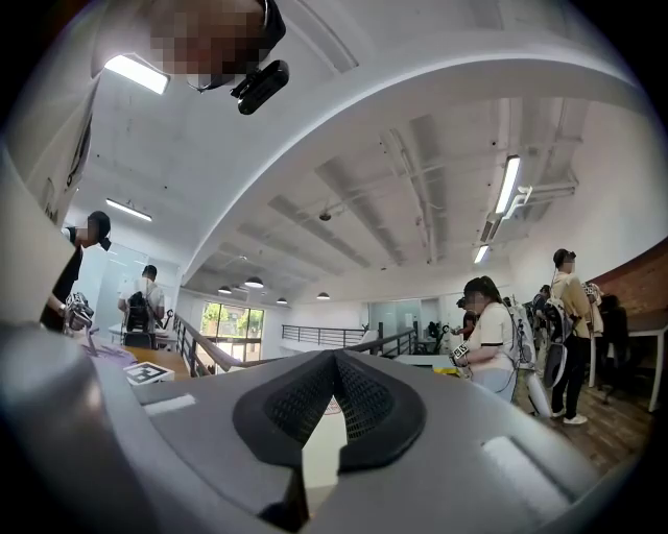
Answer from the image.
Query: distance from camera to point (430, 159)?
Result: I'd say 6.6 feet.
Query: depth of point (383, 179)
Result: 8.9 feet, roughly.
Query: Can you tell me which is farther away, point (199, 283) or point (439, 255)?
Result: Point (199, 283), by depth.
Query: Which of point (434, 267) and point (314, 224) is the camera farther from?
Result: Point (434, 267), I'd say.
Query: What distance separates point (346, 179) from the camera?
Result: That's 9.2 feet.
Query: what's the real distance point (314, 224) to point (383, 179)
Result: The distance is about 7.5 feet.
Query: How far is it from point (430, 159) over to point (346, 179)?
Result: Looks like 5.1 feet.
